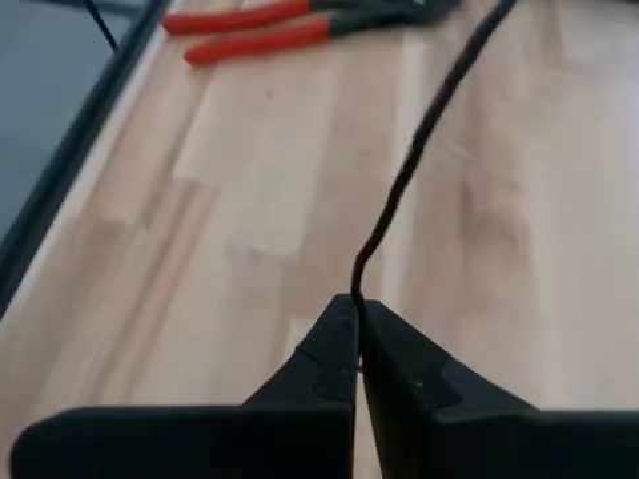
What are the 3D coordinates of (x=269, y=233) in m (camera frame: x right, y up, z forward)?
(-0.028, 0.003, 0.243)

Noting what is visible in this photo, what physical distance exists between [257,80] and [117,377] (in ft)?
0.68

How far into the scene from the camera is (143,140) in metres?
0.27

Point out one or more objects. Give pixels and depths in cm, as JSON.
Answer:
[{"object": "red-handled pliers", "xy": [269, 40], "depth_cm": 30.9}, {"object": "wooden table", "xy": [583, 226], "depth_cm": 26.2}]

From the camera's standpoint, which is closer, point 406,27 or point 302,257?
point 302,257

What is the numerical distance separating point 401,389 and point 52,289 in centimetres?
21.0

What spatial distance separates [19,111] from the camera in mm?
1235

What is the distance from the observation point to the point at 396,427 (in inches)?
2.87

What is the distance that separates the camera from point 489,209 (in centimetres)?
26.3

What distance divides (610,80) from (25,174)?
4.225ft

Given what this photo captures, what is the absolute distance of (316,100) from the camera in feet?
0.97

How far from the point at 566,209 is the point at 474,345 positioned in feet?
0.37

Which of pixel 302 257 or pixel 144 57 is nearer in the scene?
pixel 302 257

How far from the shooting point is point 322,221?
0.25 m

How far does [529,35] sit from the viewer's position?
13.75 inches

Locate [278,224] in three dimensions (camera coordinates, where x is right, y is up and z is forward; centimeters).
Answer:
(-2.3, 0.9, 24.7)

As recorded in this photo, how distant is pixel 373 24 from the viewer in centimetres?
33.3

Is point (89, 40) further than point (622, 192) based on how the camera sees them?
Yes
